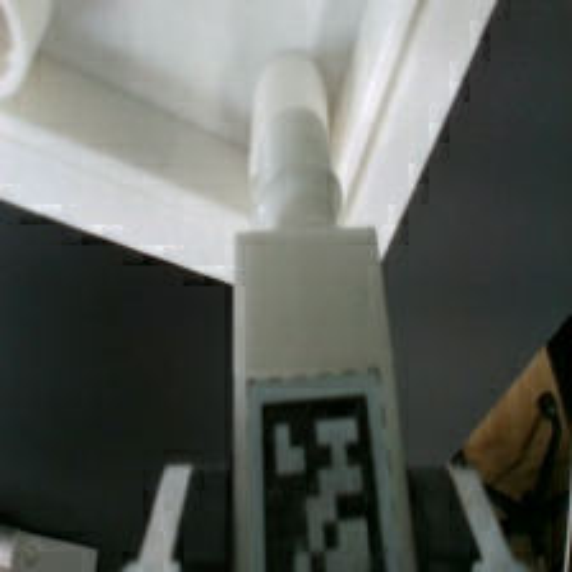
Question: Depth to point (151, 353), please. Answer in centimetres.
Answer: Approx. 26.2 cm.

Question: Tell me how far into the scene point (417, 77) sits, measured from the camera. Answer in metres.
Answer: Approx. 0.147 m.

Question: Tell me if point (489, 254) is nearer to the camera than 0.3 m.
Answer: Yep.

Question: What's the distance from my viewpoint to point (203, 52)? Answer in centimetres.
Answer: Approx. 17.1 cm.

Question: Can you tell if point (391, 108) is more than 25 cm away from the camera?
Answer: Nope.

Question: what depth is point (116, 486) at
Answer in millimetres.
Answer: Approx. 341 mm.

